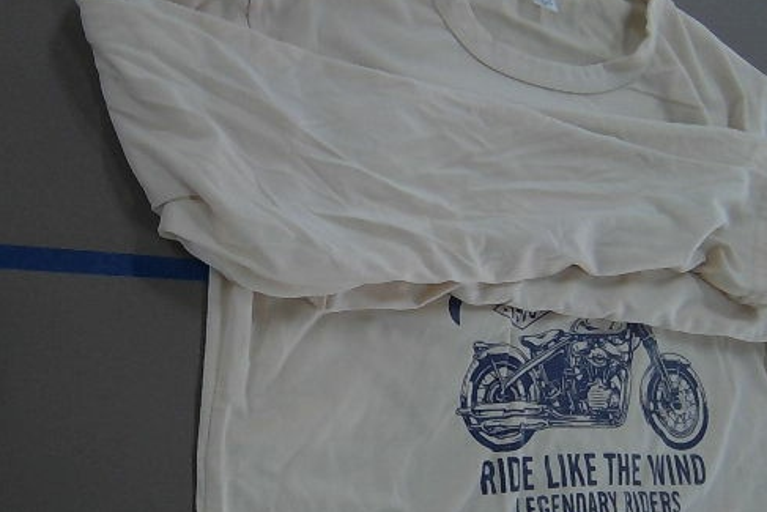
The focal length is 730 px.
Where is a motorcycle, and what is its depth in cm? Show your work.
Position in the image: (564, 377)
Edges: (581, 319), (582, 426)
Span in the image = sqrt((582 - 581)^2 + (426 - 319)^2) = 107 px
True span ≈ 5.9 cm
Distance from the camera = focal length * true span / span in the image = 730 * 5.9 / 107 = 40.3 cm
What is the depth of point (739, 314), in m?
0.445
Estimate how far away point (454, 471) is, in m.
0.357
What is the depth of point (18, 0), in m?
0.318
